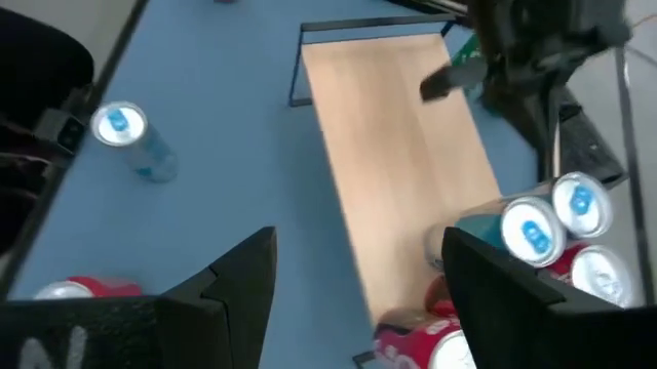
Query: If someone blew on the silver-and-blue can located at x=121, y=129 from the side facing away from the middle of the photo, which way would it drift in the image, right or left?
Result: Right
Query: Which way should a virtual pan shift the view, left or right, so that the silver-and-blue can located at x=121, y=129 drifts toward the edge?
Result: Right
